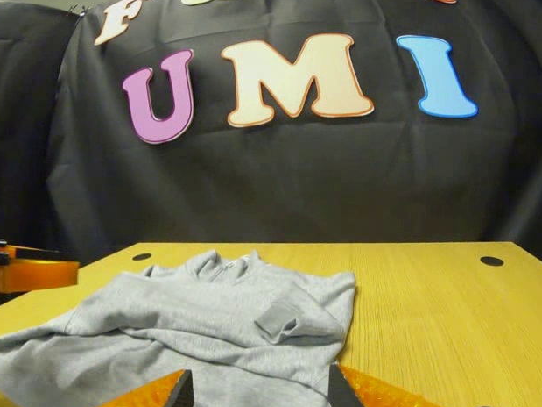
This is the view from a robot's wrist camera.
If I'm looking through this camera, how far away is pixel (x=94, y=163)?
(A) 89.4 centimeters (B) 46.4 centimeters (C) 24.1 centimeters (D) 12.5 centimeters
(A) 89.4 centimeters
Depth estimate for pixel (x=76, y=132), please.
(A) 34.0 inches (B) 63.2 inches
(A) 34.0 inches
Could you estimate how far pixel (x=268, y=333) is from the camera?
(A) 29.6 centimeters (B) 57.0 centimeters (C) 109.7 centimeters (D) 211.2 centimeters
(A) 29.6 centimeters
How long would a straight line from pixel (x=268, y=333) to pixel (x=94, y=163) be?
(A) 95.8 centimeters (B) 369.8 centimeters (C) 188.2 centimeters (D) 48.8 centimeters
(A) 95.8 centimeters
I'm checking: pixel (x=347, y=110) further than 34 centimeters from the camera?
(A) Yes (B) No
(A) Yes
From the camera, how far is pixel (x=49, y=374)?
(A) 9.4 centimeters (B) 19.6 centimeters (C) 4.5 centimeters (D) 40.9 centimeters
(B) 19.6 centimeters
